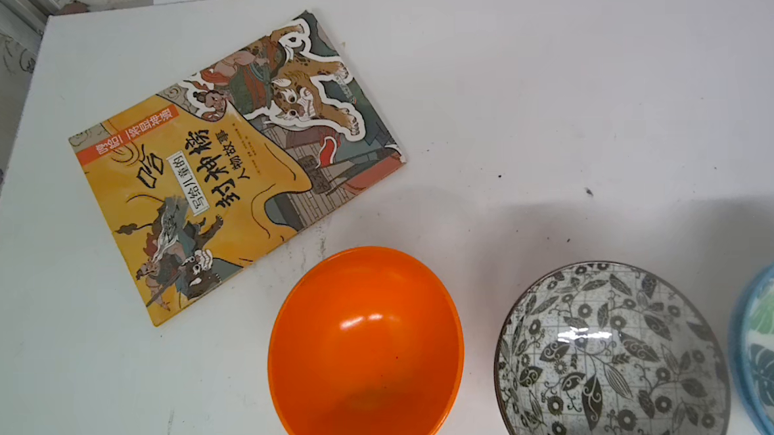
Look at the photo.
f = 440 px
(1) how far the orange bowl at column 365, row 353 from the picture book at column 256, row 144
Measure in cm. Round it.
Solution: 19 cm
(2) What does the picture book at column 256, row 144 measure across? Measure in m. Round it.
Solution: 0.23 m
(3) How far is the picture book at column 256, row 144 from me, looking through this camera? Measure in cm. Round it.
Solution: 38 cm
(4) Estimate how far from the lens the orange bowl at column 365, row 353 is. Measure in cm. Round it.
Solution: 29 cm
